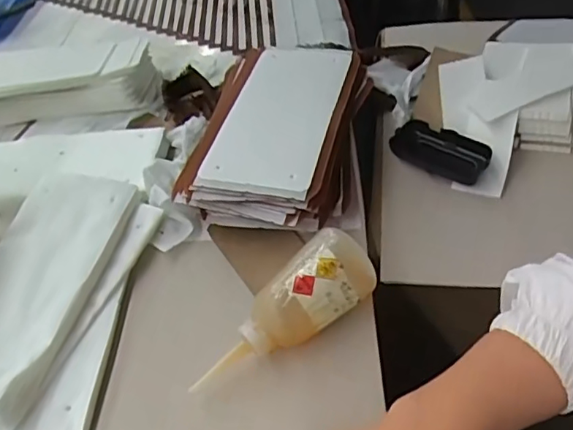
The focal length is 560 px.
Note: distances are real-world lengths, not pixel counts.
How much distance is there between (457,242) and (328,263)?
286 mm

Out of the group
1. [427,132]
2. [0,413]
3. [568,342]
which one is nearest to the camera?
[568,342]

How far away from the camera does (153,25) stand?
2.946 feet

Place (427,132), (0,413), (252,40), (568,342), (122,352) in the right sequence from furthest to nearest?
1. (252,40)
2. (427,132)
3. (122,352)
4. (0,413)
5. (568,342)

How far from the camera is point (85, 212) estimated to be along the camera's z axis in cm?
54.7

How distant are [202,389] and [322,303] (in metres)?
0.12

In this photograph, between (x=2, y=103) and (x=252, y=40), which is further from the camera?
(x=252, y=40)

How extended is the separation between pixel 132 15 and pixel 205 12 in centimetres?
13.9

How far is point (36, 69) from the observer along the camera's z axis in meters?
0.83

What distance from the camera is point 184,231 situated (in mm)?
561

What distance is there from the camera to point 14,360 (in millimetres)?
449

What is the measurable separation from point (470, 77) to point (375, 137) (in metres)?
0.13

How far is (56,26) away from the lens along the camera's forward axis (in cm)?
96.8

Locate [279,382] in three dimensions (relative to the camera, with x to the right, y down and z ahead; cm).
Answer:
(-0.6, 13.5, 44.9)

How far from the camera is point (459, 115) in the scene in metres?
0.63

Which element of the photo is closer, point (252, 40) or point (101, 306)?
point (101, 306)

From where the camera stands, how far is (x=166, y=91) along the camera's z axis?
70.6 cm

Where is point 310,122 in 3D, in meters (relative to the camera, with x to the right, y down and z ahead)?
(0.028, -0.111, 0.664)

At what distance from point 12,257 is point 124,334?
0.437ft

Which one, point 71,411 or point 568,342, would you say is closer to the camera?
point 568,342

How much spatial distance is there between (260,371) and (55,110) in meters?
0.47

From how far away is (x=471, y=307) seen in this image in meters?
0.60

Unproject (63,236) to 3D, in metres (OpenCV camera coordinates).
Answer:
(-0.212, 0.020, 0.526)
